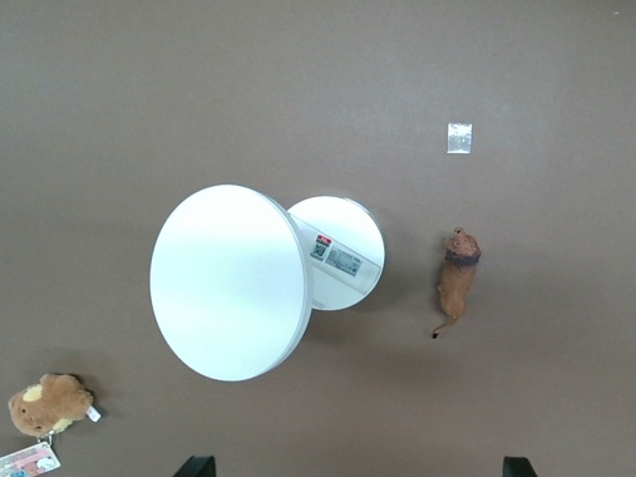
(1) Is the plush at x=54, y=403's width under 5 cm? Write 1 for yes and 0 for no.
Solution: 0
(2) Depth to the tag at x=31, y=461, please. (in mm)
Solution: That's 583 mm.
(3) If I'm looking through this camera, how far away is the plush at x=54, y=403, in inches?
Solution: The plush at x=54, y=403 sits about 21.2 in away.
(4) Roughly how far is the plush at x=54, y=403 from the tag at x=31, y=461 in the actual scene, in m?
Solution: My estimate is 0.109 m.
